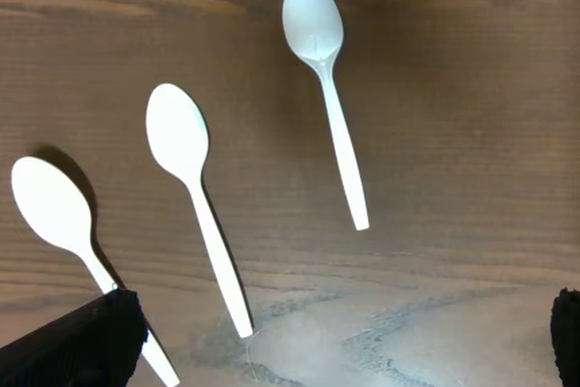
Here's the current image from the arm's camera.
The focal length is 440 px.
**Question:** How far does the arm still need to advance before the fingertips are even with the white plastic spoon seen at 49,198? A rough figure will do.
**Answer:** 16 cm

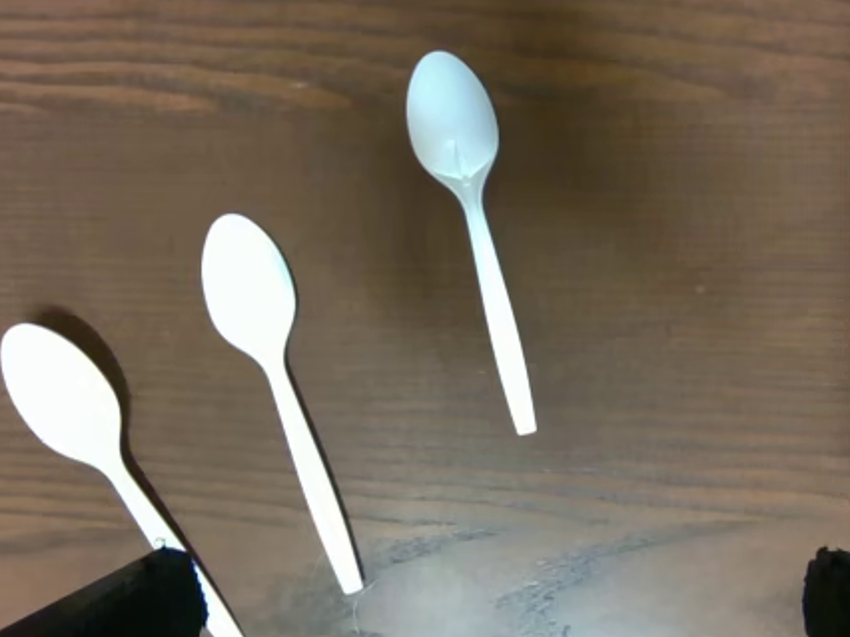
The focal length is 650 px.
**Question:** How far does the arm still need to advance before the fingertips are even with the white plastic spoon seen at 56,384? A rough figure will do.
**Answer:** 16 cm

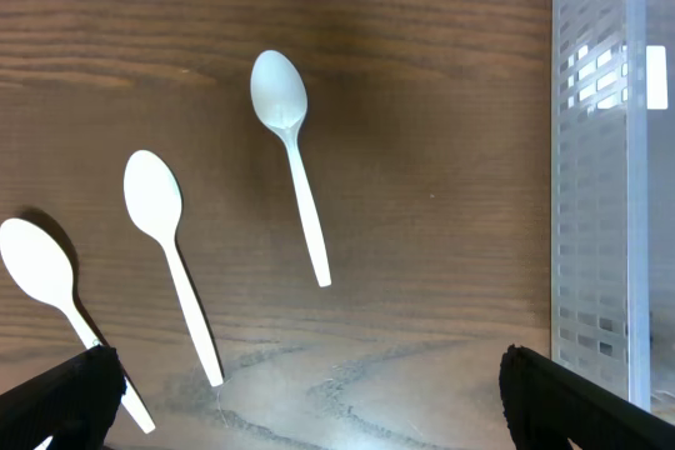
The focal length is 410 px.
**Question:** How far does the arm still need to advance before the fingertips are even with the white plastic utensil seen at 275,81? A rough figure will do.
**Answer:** 23 cm

